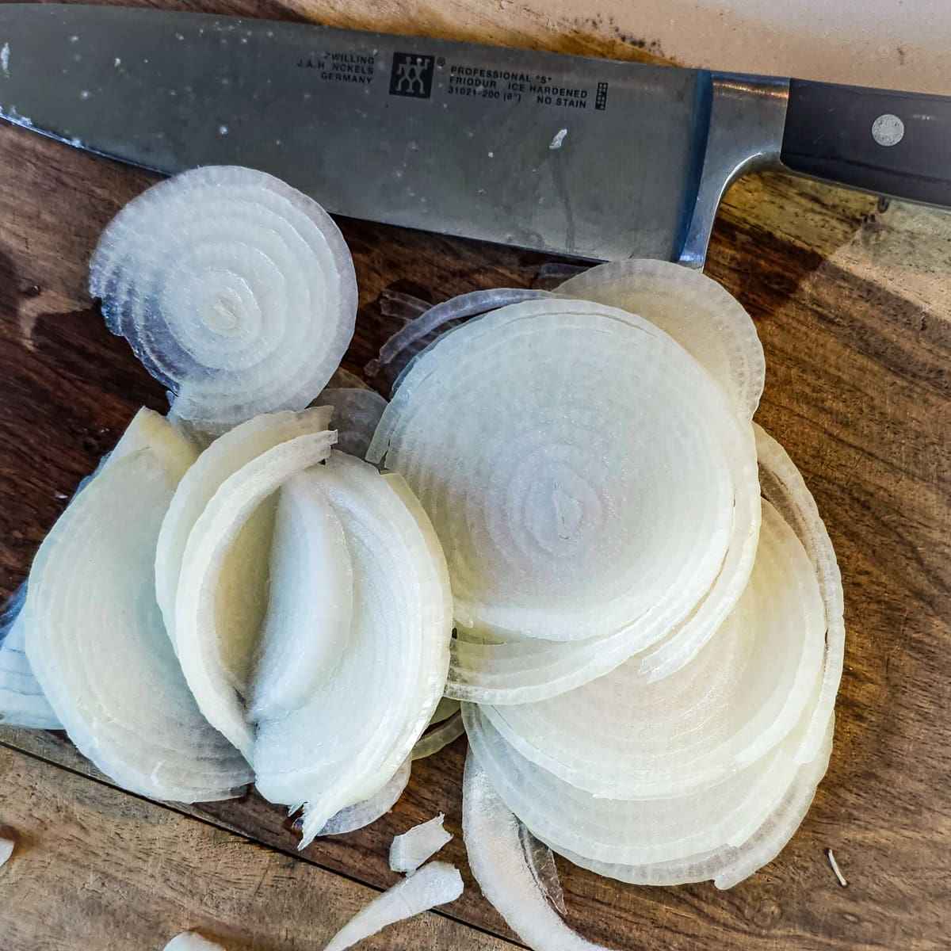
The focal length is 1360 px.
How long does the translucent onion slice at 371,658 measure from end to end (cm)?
8.7 centimetres
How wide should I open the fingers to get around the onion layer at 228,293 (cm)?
6.3 centimetres
